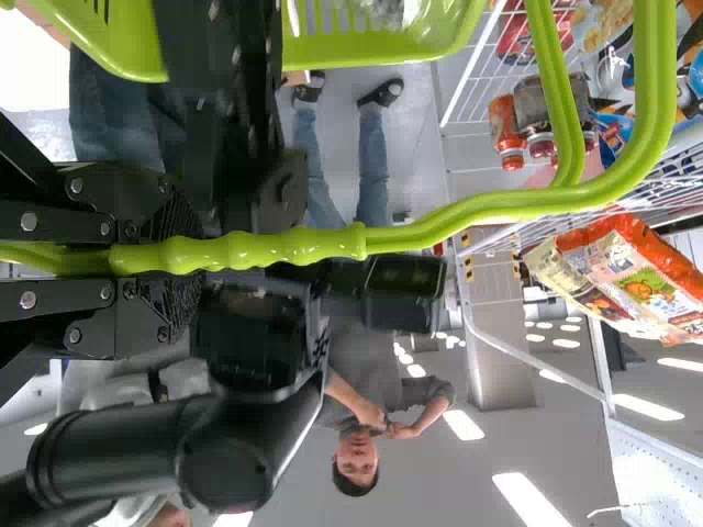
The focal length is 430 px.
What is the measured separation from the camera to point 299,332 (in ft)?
0.870

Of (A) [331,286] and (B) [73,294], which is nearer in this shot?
(B) [73,294]

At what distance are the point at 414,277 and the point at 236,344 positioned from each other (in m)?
0.121

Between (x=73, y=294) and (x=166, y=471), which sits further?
(x=166, y=471)

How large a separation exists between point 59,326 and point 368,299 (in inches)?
6.13

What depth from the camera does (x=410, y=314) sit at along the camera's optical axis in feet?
0.804

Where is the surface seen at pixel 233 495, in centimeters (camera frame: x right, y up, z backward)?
(-7.8, -15.8, -28.5)

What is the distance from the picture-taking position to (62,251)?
132mm

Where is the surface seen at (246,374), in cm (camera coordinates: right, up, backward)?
(-6.9, -7.7, -28.5)

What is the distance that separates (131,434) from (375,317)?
210 mm

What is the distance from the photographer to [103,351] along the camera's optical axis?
0.457 feet

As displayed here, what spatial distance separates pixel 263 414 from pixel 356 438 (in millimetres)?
1586

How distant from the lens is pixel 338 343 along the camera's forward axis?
1.650m

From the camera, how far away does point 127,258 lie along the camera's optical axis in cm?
14.1

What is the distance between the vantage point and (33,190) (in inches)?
4.66

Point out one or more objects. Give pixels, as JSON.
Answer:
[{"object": "basket handle", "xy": [439, 220]}, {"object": "orange bag", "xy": [648, 273]}]

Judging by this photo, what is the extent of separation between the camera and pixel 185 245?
146mm
